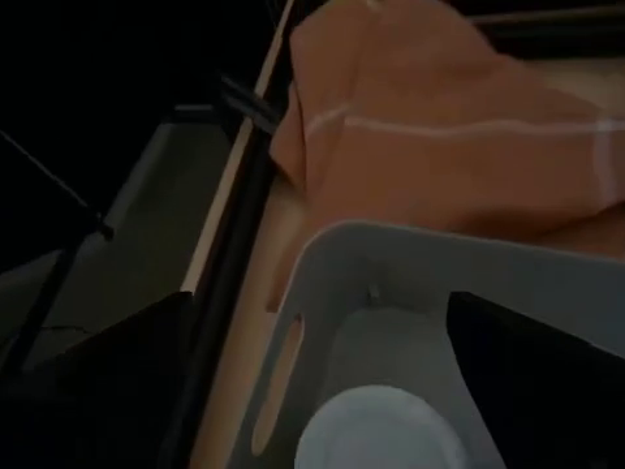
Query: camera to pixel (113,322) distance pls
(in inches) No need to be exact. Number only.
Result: 48
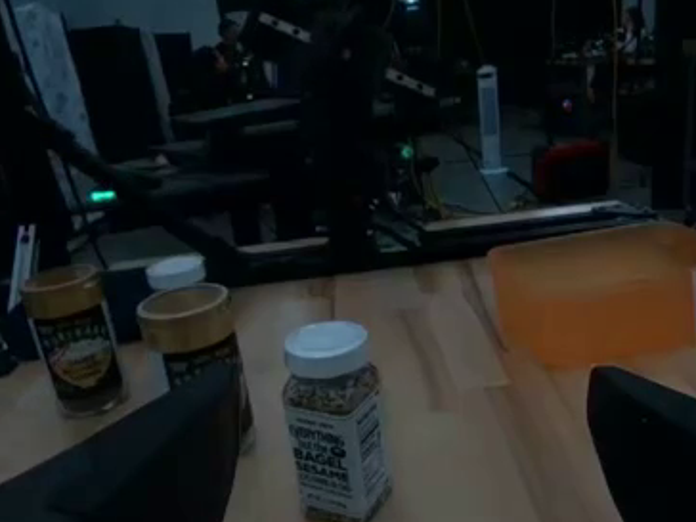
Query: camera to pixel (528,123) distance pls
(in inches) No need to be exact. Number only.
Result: 169
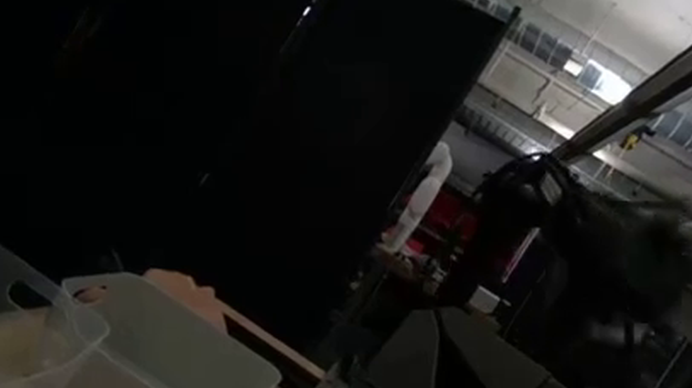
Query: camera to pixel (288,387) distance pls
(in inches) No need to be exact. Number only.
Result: 29
